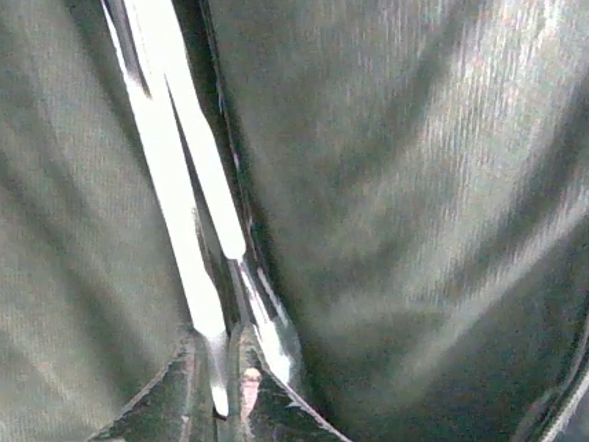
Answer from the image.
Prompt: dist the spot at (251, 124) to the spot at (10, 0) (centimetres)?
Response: 10 centimetres

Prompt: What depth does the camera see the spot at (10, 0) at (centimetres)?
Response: 19 centimetres

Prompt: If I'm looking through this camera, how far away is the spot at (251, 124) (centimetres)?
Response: 16 centimetres

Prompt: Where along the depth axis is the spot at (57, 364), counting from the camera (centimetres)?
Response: 21 centimetres

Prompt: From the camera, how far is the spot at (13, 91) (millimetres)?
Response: 196 millimetres

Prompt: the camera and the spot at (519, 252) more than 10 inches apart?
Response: No

